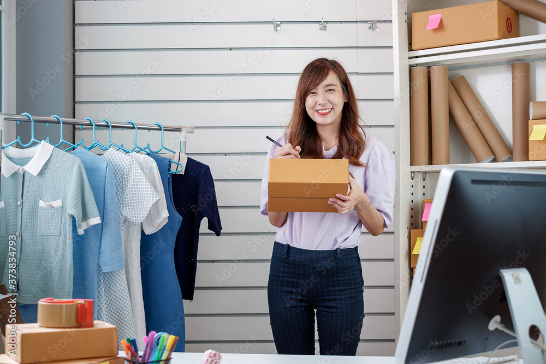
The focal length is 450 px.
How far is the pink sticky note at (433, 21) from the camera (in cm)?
210.7
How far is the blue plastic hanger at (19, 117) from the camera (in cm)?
181.5
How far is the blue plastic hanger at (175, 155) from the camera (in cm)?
221.1
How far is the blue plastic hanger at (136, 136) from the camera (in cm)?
214.1
